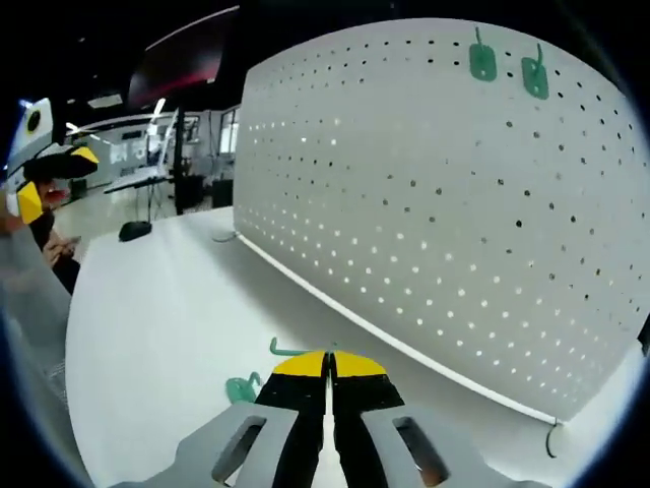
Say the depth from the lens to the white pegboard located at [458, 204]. 15.7 cm
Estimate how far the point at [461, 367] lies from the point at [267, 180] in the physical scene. 37.8 cm
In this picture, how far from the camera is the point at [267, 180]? 32.8 cm
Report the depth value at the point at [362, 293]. 25.3 cm
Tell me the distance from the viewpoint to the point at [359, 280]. 25.1 cm
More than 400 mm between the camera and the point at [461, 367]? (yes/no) no
